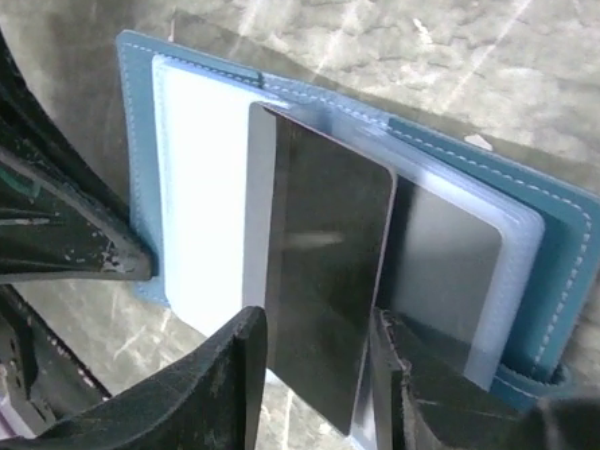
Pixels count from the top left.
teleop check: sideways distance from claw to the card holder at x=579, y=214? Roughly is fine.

2 inches right

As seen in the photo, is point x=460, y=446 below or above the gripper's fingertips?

below

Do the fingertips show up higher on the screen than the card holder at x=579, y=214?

no

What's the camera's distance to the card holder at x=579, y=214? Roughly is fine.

5 inches

